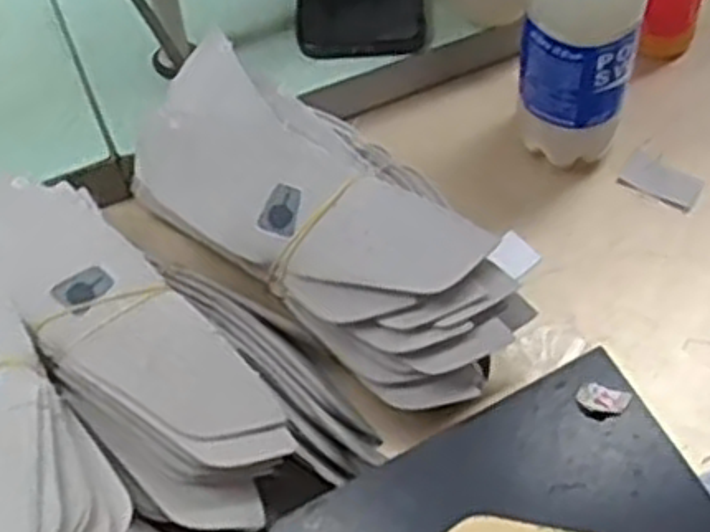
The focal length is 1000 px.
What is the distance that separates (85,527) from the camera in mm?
404

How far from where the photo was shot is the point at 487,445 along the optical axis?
47.8 centimetres

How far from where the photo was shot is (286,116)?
1.630 ft

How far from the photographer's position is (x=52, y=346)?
44.3 centimetres

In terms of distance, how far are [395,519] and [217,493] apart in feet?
0.262

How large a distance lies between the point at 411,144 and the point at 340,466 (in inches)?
8.25

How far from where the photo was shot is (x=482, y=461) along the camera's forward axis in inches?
18.64

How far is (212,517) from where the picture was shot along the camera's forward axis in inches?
17.81

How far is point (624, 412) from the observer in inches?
18.91

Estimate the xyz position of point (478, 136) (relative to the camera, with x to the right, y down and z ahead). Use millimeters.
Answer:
(75, -80, 608)

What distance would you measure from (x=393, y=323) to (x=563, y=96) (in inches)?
6.84

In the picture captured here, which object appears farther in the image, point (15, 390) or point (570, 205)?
point (570, 205)

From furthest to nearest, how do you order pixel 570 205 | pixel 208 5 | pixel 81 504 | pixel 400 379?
pixel 208 5, pixel 570 205, pixel 400 379, pixel 81 504

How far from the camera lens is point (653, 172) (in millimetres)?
586

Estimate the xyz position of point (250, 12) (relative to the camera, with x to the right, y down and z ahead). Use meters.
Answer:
(-0.068, -0.166, 0.659)

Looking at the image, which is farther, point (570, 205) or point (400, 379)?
point (570, 205)

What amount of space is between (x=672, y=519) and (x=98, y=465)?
0.248 m

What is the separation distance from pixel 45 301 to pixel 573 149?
1.021 feet

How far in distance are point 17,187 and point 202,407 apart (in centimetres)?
14.7

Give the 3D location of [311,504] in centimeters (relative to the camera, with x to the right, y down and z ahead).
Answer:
(-1.9, 10.8, 47.7)

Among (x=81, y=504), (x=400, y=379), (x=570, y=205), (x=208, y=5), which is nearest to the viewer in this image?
(x=81, y=504)

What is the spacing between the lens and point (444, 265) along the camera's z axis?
1.478ft
